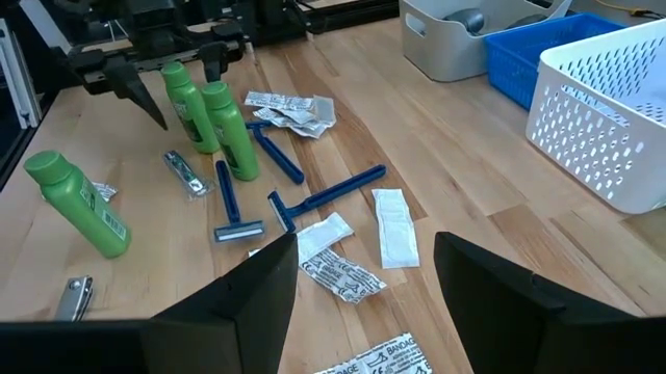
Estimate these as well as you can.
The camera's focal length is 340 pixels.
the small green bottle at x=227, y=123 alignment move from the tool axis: Left by 10.9 centimeters / up by 0.4 centimeters
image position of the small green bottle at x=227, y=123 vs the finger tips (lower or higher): Higher
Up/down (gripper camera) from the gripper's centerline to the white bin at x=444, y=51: Up
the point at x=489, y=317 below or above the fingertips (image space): Below
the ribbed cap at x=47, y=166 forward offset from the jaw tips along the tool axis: 12.1 centimeters
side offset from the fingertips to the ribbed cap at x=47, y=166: Left by 21.0 centimeters
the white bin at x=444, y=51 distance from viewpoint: 41.9 centimeters
